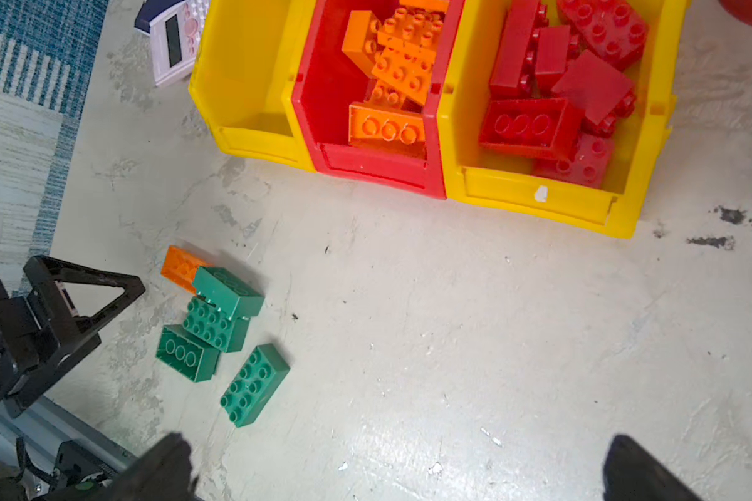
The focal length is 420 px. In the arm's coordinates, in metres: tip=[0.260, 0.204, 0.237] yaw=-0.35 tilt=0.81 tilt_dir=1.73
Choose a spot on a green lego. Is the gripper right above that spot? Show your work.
Green lego: pixel (260, 375)
Going straight down, the gripper lands at: (539, 372)
Error right in the picture ≈ -0.231 m
Error up in the picture ≈ -0.010 m
Picture right, in the arm's axes = (cos(yaw), sin(yaw)) = (cos(-0.35), sin(-0.35)) = (0.939, -0.343)
Picture up, in the arm's axes = (-sin(yaw), cos(yaw)) = (0.343, 0.939)
Move = error right × picture right + error up × picture up = -0.231 × (0.939, -0.343) + (-0.010) × (0.343, 0.939) = (-0.220, 0.070) m
New position = tip + move = (0.260, 0.204) + (-0.220, 0.070) = (0.040, 0.274) m
Distance to move = √((-0.220)² + 0.070²) = 0.231 m
Lined up (within 0.02 m)? 0.231 ≥ 0.02, so no
